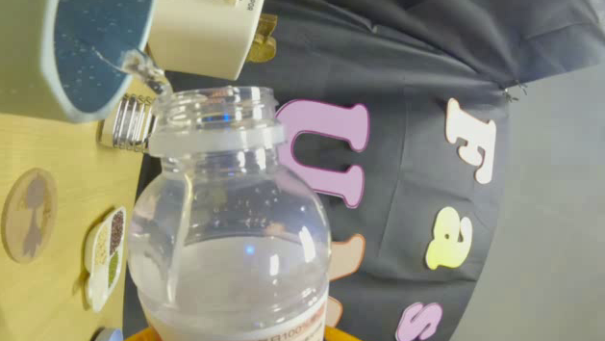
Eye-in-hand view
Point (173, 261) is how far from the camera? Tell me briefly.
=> The camera is separated from point (173, 261) by 8 cm.
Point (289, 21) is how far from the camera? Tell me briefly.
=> The camera is separated from point (289, 21) by 84 cm.
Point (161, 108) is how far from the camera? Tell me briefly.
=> The camera is separated from point (161, 108) by 8 cm.
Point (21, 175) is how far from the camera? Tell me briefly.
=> The camera is separated from point (21, 175) by 16 cm.
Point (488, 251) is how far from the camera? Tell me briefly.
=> The camera is separated from point (488, 251) by 118 cm.
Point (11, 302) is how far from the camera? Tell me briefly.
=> The camera is separated from point (11, 302) by 13 cm.
